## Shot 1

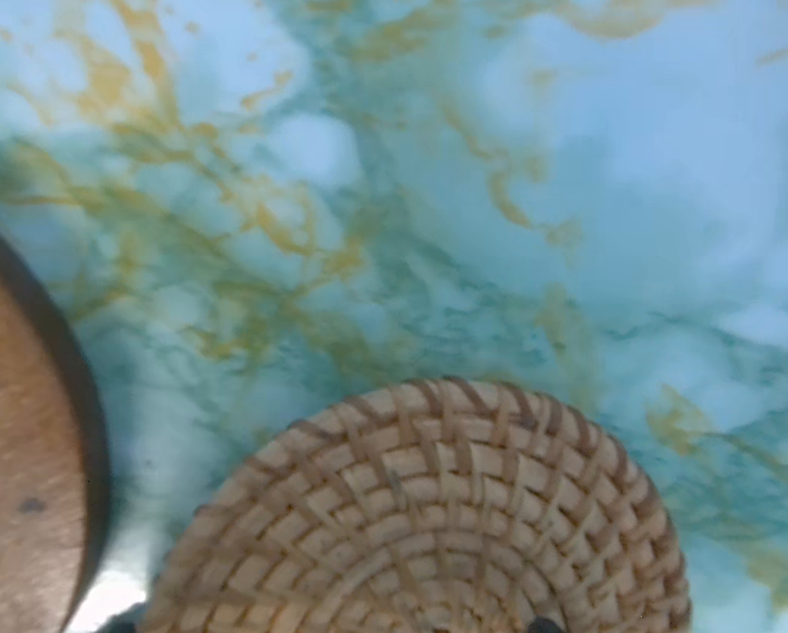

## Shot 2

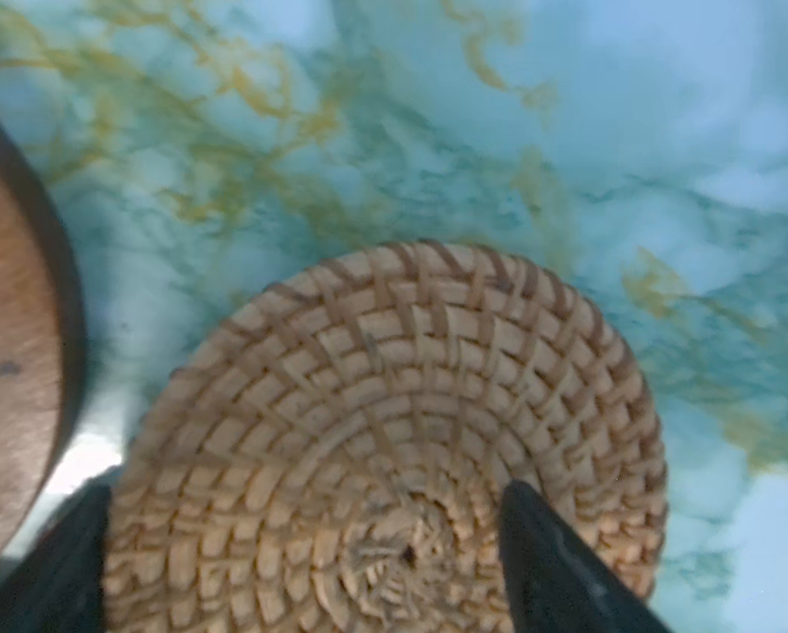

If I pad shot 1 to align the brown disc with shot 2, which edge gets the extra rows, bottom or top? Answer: bottom
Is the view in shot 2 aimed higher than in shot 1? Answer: no
